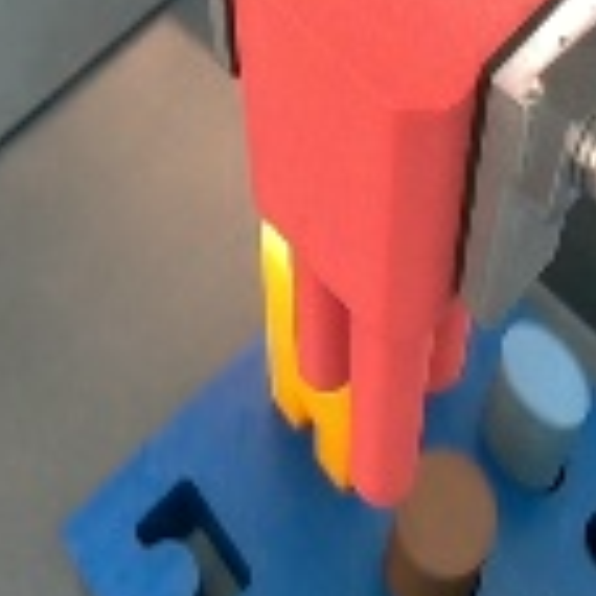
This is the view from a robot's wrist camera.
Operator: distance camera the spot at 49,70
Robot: 54.3 centimeters.
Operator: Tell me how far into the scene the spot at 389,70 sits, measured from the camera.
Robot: 10.6 centimeters.
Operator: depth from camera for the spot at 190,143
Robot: 52.9 centimeters.
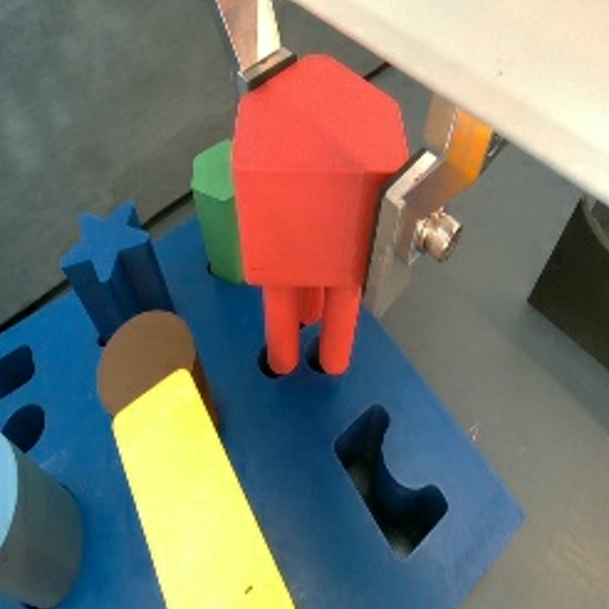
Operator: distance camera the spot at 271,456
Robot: 19.0 centimeters.
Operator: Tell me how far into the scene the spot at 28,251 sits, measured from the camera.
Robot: 29.1 centimeters.
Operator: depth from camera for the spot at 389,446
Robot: 19.2 centimeters.
